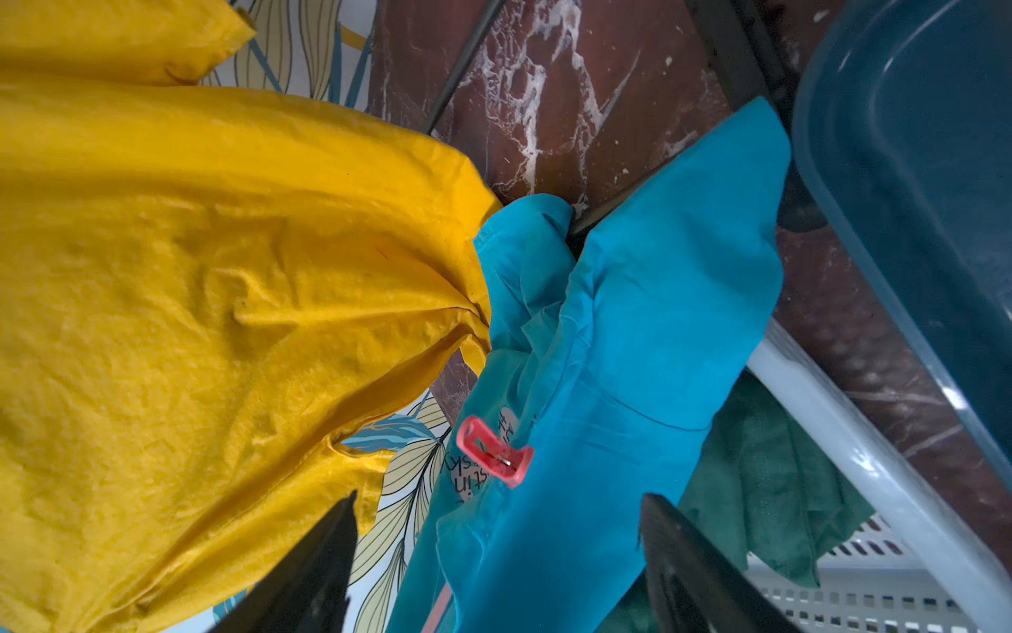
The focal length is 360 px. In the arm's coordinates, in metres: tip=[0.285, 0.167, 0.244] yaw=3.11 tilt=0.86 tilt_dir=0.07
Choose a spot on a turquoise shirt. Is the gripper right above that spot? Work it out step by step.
Turquoise shirt: at (658, 307)
Going straight down, the gripper lands at: (706, 332)
Gap right in the picture ~ -0.022 m
Gap up in the picture ~ 0.005 m
Picture right, in the arm's axes = (cos(yaw), sin(yaw)) = (cos(3.11), sin(3.11)) = (-1.000, 0.032)
Picture up, in the arm's axes = (-sin(yaw), cos(yaw)) = (-0.032, -1.000)
Move = gap right * picture right + gap up * picture up = -0.022 * (-1.000, 0.032) + 0.005 * (-0.032, -1.000) = (0.022, -0.006) m
Goal = tip + move = (0.285, 0.167) + (0.022, -0.006) = (0.307, 0.161) m
Distance to move = sqrt(0.022**2 + (-0.006)**2) = 0.023 m
Lined up (within 0.02 m)? 0.023 >= 0.02, so no
